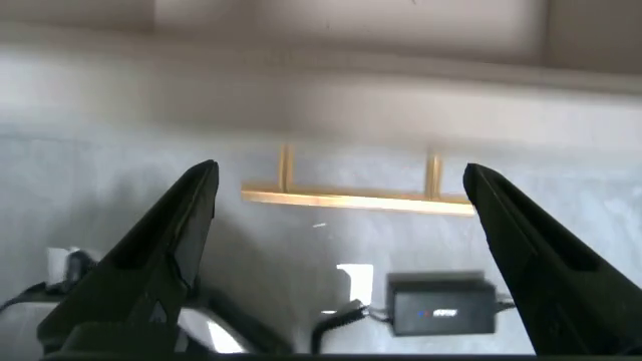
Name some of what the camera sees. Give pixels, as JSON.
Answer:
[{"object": "gold handle", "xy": [357, 199]}]

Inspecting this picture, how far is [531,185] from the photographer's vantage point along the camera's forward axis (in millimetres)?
705
